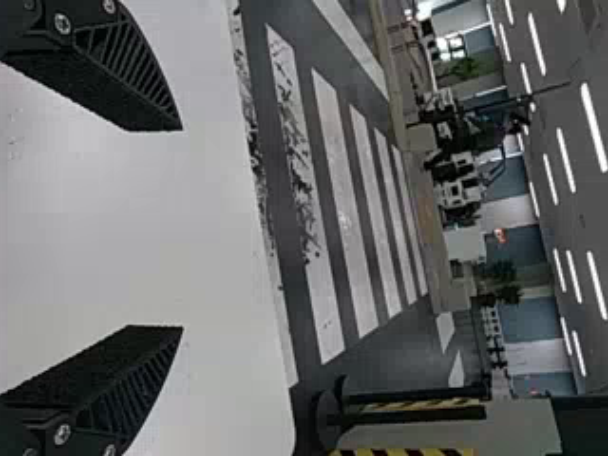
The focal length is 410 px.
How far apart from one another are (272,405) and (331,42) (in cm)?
416.2

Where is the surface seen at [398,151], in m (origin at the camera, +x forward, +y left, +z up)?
(6.342, -1.469, 1.197)

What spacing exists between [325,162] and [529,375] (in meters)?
13.07

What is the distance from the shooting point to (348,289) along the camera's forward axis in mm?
3165

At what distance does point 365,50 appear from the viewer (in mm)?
5622

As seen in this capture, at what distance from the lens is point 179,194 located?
0.54 metres

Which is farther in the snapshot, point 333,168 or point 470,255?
point 470,255

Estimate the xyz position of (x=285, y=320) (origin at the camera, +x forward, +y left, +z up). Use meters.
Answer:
(2.219, 0.092, -0.493)

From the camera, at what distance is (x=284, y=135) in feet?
8.78

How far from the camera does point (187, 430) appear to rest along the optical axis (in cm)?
46.9

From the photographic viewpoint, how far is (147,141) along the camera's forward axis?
0.51m

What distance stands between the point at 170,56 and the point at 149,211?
0.24m

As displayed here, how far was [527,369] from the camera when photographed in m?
12.93

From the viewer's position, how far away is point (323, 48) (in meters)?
3.85

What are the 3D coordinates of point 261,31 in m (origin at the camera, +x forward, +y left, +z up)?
(2.678, 0.273, 1.277)

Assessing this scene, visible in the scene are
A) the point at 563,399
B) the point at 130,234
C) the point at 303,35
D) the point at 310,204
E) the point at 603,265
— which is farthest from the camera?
the point at 603,265

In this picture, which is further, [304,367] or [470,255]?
[470,255]

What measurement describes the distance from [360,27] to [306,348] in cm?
477.4

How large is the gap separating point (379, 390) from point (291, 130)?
2180mm

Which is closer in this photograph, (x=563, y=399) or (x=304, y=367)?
(x=563, y=399)

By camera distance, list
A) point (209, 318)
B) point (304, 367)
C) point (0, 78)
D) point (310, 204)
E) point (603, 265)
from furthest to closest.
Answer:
1. point (603, 265)
2. point (310, 204)
3. point (304, 367)
4. point (209, 318)
5. point (0, 78)

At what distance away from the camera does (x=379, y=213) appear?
14.719 feet

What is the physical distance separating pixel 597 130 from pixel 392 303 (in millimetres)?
3865
